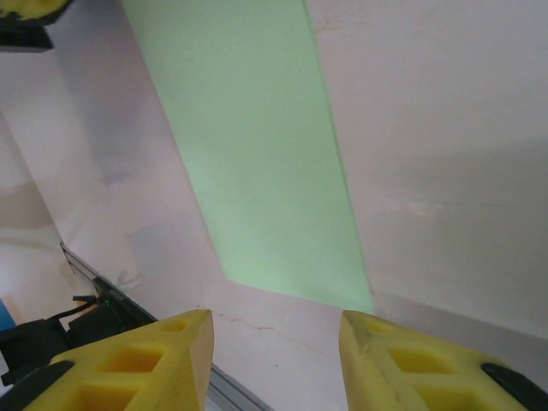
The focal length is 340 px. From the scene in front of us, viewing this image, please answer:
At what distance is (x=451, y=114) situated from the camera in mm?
83

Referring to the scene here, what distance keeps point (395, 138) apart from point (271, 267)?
9.4 cm

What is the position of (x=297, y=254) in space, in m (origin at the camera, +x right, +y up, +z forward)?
(0.011, -0.022, 0.148)

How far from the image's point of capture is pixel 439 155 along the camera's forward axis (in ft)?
0.292

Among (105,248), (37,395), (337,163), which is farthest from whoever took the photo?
(105,248)

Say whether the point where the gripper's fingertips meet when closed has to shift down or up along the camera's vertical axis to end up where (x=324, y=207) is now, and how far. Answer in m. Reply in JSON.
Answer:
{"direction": "up", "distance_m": 0.033}

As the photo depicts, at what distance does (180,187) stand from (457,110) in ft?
0.519

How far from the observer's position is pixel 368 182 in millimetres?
108

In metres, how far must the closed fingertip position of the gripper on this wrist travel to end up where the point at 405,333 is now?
0.035

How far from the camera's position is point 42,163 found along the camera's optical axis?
0.488m

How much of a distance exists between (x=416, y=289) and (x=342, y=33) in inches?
3.28

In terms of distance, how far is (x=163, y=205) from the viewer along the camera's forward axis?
23.2cm

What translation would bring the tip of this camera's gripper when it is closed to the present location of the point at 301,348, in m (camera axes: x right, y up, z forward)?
(0.014, -0.042, 0.083)

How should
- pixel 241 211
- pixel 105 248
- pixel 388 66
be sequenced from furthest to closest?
pixel 105 248
pixel 241 211
pixel 388 66

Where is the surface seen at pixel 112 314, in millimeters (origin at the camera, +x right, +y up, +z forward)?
(-213, -146, 446)

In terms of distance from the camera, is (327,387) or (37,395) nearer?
(37,395)

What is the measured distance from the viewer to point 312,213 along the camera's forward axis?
13.2 centimetres

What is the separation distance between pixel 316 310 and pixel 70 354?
10.9 centimetres

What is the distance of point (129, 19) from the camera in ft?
0.556

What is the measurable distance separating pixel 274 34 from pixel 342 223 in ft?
0.226

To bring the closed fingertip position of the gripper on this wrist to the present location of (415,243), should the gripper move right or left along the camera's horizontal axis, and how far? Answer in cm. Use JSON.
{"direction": "right", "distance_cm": 4.3}

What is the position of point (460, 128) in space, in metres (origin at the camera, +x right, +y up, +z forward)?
(0.047, 0.019, 0.083)

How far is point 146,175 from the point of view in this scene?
23.2 cm

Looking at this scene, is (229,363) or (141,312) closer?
(229,363)

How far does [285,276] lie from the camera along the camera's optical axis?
0.529 feet

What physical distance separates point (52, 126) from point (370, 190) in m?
0.382

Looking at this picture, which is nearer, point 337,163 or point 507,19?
point 507,19
